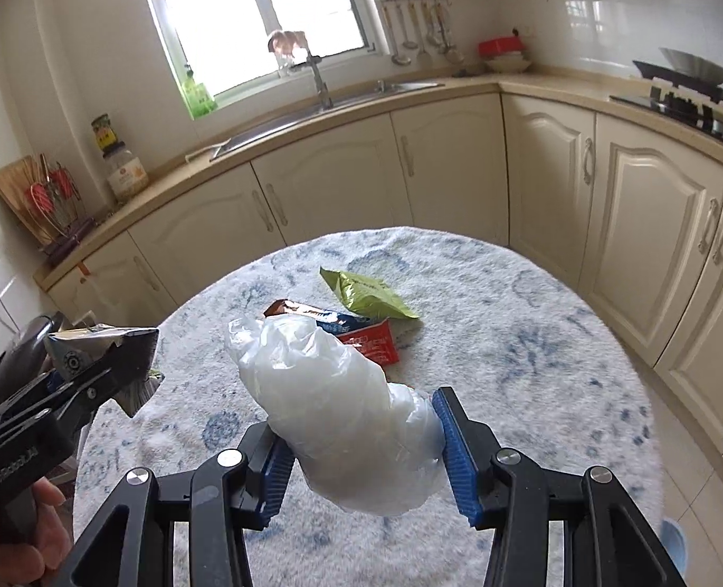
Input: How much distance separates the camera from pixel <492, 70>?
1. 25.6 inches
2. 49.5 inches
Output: 2
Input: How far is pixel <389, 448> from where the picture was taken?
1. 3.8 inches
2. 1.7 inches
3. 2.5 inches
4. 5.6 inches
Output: 1
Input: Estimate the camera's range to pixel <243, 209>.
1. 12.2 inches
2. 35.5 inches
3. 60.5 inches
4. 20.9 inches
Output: 2
